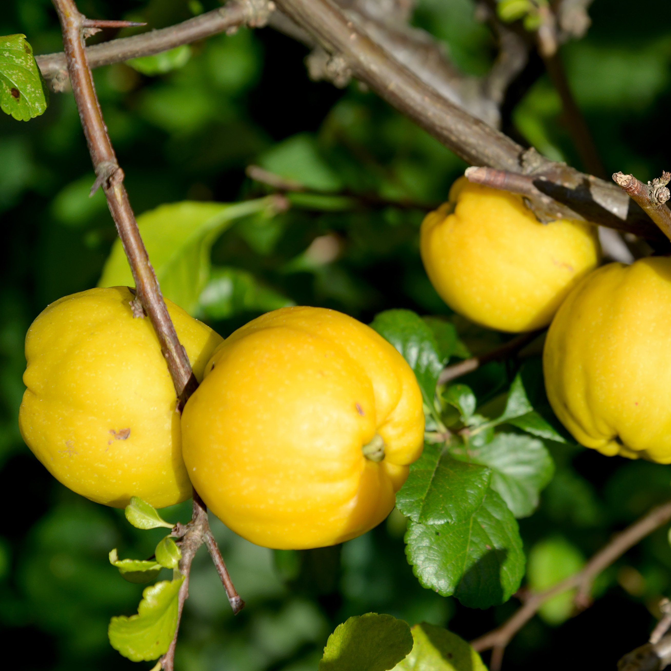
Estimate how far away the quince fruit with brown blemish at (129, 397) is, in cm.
45.4
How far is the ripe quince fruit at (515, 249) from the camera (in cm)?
48.3
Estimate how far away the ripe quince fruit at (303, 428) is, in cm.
44.5
